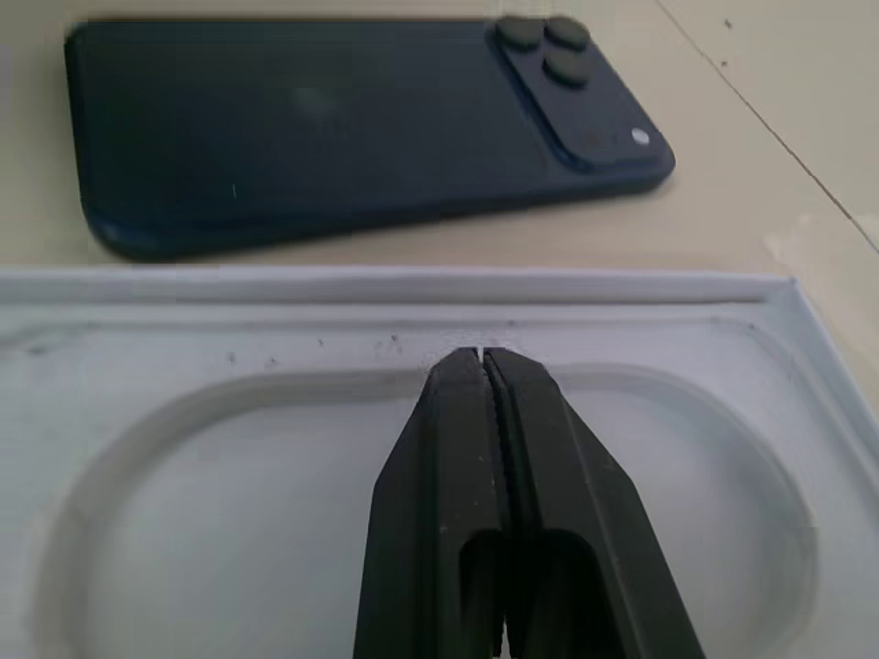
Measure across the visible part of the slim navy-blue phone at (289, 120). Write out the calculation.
True span ≈ 16.7 cm
Endpoints: (74, 146), (624, 82)
Span in pixels = sqrt((624 - 74)^2 + (146 - 82)^2) = 554 px
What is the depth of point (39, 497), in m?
0.083
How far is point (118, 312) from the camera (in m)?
0.100
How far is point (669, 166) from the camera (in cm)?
17.5
